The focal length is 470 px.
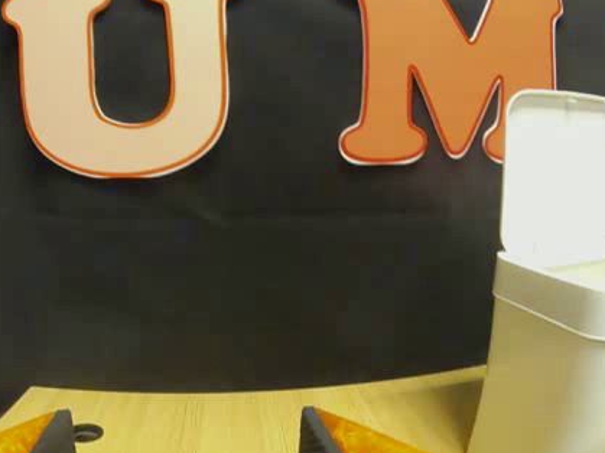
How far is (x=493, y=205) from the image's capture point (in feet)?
2.059

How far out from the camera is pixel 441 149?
1.954 feet

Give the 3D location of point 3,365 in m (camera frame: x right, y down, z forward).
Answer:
(-0.433, 0.246, 0.555)

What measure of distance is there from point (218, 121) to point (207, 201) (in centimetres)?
11.3

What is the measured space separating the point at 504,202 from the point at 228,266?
35.1 cm

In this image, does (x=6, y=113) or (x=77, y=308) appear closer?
(x=6, y=113)

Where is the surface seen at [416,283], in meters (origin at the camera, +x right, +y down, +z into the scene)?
(0.164, 0.090, 0.640)

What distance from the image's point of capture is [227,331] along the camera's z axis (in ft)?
2.023

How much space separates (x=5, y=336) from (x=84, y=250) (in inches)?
8.13

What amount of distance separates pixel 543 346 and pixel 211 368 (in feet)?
1.469

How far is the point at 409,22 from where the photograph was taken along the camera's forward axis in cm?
54.2

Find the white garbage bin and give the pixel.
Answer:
(584, 381)

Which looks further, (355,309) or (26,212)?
(355,309)

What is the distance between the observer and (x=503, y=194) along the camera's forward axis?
0.472m

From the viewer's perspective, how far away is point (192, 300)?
0.598 meters

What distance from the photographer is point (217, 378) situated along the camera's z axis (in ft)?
2.073

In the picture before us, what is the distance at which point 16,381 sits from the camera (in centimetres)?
57.5
